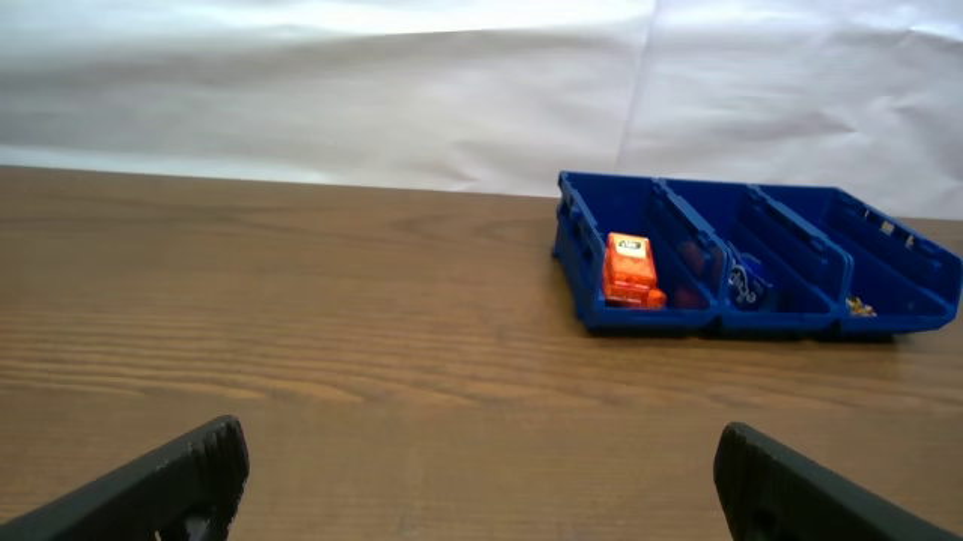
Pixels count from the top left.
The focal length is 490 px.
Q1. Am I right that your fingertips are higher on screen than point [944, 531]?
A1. yes

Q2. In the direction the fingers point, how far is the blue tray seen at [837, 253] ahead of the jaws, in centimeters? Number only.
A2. 29

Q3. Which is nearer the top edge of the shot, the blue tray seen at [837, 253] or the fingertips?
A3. the blue tray seen at [837, 253]

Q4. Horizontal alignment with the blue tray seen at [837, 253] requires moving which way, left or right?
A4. right

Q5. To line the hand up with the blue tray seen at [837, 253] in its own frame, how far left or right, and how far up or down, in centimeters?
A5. 27 to the right, 8 down

